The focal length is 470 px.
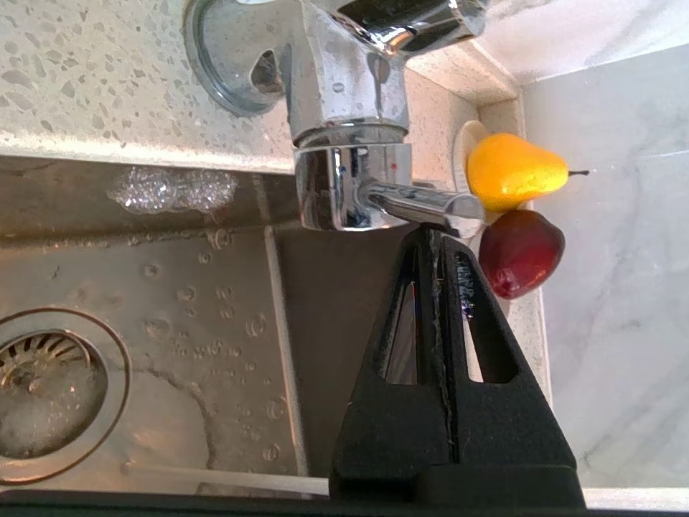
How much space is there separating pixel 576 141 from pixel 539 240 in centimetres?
13.2

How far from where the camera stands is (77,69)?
0.171 metres

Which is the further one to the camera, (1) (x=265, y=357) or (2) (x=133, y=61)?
(1) (x=265, y=357)

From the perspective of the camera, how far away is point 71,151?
0.166m

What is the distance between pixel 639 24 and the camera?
1.198ft

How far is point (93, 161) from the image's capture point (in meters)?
0.175

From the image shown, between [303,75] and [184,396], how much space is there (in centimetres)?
36.1

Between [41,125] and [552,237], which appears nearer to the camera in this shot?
[41,125]

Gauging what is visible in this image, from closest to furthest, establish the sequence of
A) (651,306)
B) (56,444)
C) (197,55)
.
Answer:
1. (197,55)
2. (56,444)
3. (651,306)

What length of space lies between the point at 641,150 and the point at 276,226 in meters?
0.390

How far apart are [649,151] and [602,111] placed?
62mm

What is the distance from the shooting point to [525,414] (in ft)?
0.247

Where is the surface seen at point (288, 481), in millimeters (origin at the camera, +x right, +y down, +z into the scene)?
(-60, 245, 515)

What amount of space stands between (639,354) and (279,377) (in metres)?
0.385

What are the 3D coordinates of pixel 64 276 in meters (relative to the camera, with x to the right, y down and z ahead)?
(-0.218, 0.014, 0.383)

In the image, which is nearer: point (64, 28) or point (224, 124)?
point (64, 28)

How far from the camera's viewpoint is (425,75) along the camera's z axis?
40.4cm

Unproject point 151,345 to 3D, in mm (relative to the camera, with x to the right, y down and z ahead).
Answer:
(-170, 78, 431)

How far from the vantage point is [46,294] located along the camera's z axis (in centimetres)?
37.3

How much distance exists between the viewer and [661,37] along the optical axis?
1.294 feet

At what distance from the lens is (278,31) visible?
0.592 ft

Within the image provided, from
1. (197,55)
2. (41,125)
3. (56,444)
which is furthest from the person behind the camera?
(56,444)

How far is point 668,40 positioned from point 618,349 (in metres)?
0.301
